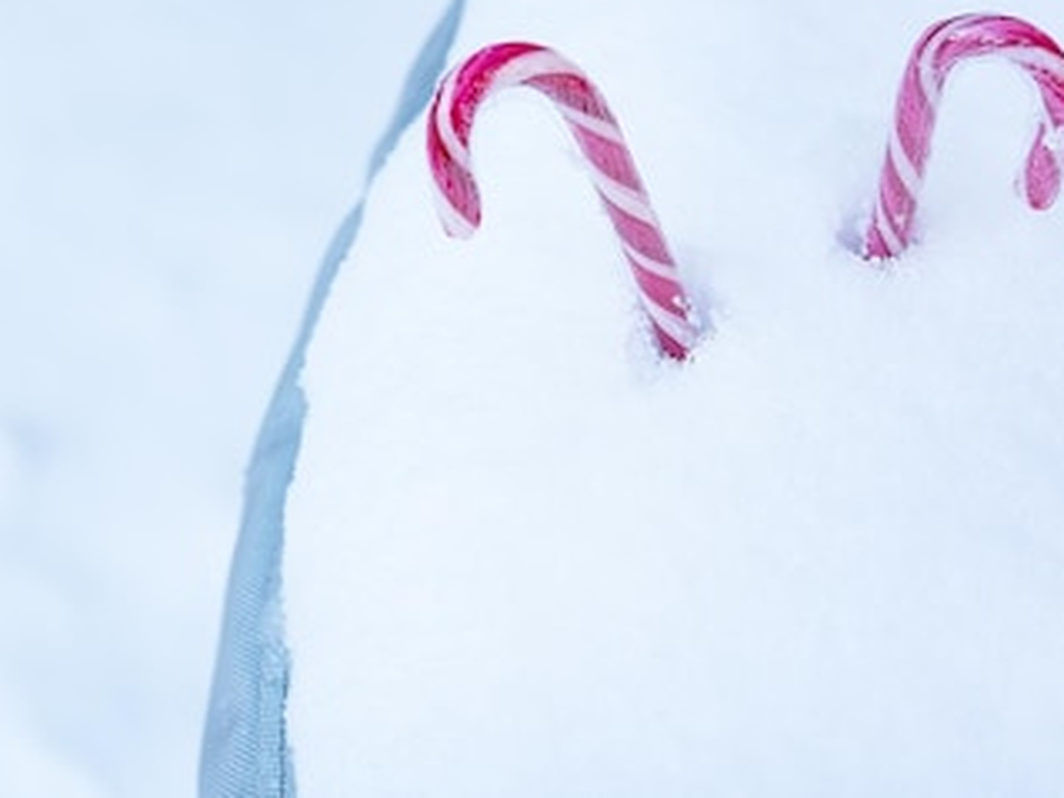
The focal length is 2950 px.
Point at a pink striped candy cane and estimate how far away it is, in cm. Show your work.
Position in the image: (598, 168)
Edge pixels: (458, 68), (702, 335)
Size in the image = sqrt((702 - 458)^2 + (335 - 68)^2) = 362 px
Real size ≈ 7.9 cm
Depth = focal length * real size / size in the image = 2950 * 7.9 / 362 = 64.4 cm
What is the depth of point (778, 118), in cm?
70.7
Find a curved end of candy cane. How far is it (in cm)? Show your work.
Position in the image: (925, 115)
Edge pixels: (862, 252), (1055, 41)
Size in the image = sqrt((1055 - 862)^2 + (252 - 41)^2) = 286 px
Real size ≈ 6.3 cm
Depth = focal length * real size / size in the image = 2950 * 6.3 / 286 = 65.0 cm
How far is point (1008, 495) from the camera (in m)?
0.651
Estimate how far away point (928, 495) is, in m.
0.652
